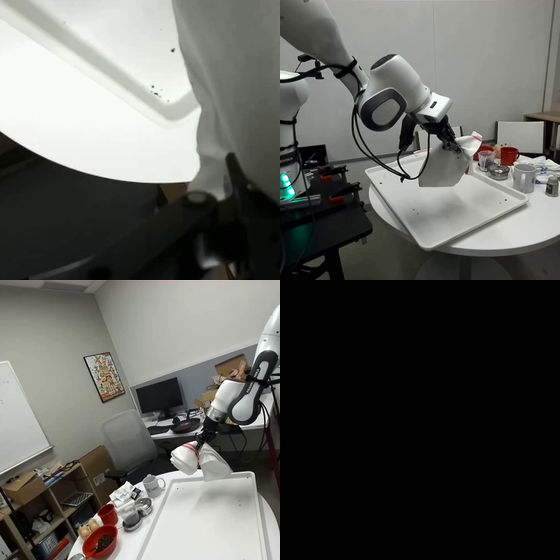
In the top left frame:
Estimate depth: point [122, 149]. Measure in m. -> 0.549 m
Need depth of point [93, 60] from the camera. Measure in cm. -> 39.1 cm
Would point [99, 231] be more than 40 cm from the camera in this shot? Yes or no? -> yes
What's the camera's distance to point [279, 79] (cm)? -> 11.8 cm
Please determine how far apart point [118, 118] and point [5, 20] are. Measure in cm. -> 19.7 cm
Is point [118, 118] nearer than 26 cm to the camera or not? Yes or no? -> no
